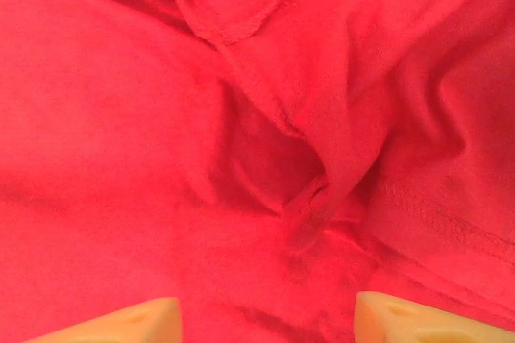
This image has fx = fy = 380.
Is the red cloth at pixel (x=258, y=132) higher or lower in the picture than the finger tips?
Higher
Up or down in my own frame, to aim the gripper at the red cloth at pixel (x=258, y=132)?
Up
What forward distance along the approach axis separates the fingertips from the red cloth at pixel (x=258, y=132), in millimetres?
Roughly 75 millimetres
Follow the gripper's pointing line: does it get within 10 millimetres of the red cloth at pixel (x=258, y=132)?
No
